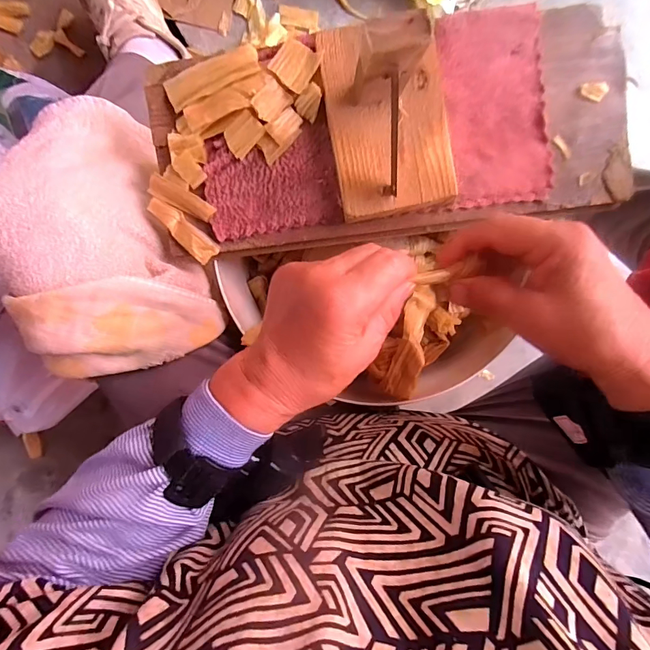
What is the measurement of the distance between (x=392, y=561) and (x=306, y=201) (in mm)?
267

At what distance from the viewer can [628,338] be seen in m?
0.209

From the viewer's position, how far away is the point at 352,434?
1.099ft

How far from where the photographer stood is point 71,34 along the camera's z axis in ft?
2.077

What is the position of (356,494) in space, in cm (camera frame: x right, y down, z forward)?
(2.1, 11.5, 27.5)

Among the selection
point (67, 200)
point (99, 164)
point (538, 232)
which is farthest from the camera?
point (99, 164)

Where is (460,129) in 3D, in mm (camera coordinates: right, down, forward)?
(109, -157, 329)

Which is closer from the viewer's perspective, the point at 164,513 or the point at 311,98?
the point at 164,513

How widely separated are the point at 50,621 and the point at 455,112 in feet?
1.353

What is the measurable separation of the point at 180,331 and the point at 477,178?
0.906 feet

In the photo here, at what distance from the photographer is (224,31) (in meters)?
0.637

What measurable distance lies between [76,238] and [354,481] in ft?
0.888

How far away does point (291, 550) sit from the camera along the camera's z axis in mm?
226

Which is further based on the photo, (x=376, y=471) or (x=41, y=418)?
(x=41, y=418)

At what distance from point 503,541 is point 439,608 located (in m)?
0.047

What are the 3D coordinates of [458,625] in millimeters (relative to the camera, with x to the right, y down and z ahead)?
(62, 140, 188)

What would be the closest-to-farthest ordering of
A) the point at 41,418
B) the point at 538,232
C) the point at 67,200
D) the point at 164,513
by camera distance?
the point at 538,232 → the point at 164,513 → the point at 67,200 → the point at 41,418

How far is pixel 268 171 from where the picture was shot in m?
0.341

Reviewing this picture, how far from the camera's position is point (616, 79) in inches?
12.58

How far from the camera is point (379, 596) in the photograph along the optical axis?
0.211 m

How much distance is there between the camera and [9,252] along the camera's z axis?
30.4 centimetres

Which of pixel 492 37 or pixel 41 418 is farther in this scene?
pixel 41 418

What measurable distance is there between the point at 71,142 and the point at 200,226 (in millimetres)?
128
